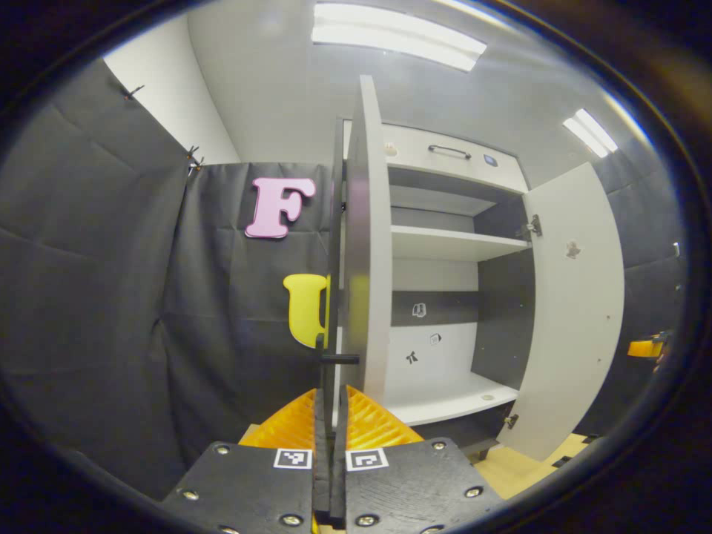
1. what is distance between the spot at pixel (523, 210) and the shut drawer near (449, 152)
In inches, please. Just the number.
4.9
2. distance from the grey shoe cabinet near (441, 241) to the spot at pixel (305, 122) in inches? Just the number.
39.2
3. Let me know whether the grey shoe cabinet near (441, 241) is farther from the camera than 4 inches. (Y/N)
Y
4. When you look at this photo, can you tell me which of the two, the spot at pixel (483, 182) or the spot at pixel (305, 122), is positioned farther away from the camera that took it?
spot at pixel (305, 122)
